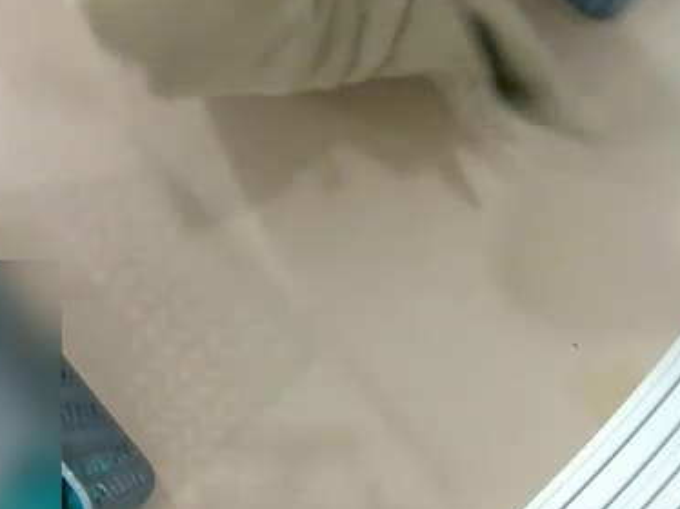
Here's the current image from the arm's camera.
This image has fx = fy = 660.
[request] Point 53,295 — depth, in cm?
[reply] 43 centimetres
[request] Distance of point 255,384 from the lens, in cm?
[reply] 41 centimetres
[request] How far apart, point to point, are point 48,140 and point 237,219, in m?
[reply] 0.16 metres
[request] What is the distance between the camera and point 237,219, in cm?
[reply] 43 centimetres
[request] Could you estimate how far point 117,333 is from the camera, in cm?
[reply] 42 centimetres
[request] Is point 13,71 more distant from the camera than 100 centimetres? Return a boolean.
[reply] false
